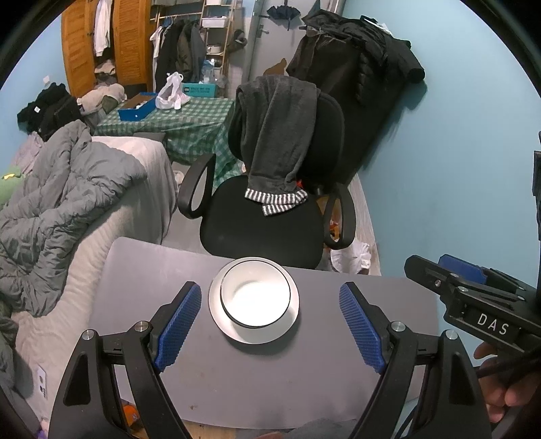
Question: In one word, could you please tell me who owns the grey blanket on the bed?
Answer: Unknown

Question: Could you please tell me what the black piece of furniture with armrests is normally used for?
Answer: It is normally used for sitting on.

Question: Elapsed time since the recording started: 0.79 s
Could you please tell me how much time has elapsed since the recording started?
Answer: The elapsed time is 0.79 s.

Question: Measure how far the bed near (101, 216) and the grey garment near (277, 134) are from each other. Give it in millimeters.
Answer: 780

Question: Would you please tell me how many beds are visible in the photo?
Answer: There is one bed in the photo.

